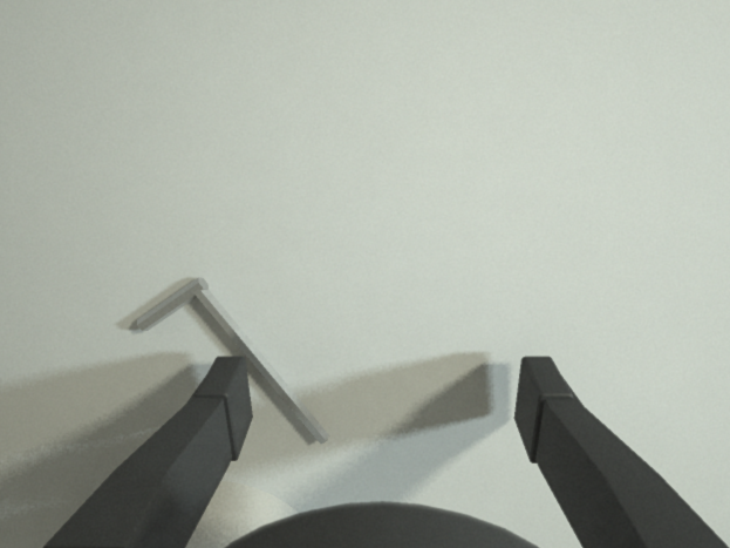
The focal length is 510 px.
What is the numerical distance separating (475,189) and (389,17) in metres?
0.051

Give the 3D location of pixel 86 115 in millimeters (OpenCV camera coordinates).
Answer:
(-79, -45, 144)

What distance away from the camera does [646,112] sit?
0.137m

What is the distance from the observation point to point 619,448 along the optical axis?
4.60 inches

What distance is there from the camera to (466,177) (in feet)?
0.476

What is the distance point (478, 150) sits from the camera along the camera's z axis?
0.143 meters

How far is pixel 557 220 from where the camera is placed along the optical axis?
0.148 m

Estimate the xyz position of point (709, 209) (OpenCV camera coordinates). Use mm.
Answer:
(99, -19, 145)

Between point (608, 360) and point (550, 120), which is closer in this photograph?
point (550, 120)

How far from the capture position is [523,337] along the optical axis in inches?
6.34

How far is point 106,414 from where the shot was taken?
177mm

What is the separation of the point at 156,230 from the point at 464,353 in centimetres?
10.4

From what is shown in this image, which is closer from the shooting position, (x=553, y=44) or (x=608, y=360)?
(x=553, y=44)

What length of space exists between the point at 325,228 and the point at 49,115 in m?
0.084

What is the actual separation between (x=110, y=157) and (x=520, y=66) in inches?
4.63

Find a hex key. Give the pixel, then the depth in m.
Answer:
(239, 339), 0.161 m

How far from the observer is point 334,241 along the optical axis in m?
0.153
